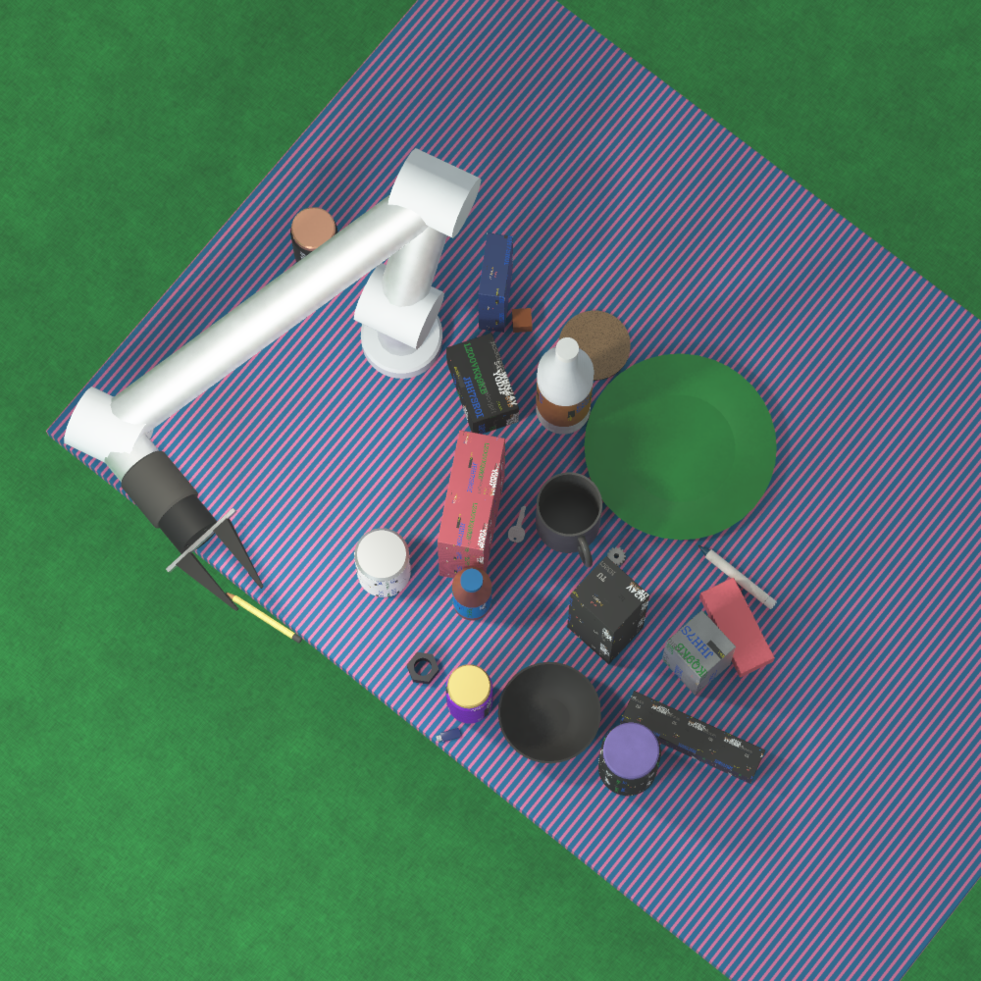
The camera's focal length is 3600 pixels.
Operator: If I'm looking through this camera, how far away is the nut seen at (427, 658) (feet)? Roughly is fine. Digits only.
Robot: 16
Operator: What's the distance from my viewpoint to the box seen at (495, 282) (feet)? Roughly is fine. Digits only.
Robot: 16
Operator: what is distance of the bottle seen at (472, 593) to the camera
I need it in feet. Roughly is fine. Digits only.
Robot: 16
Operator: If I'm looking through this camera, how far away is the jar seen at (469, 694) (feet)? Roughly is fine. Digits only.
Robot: 16
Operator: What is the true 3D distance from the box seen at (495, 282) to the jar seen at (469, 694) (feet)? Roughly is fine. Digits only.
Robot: 2
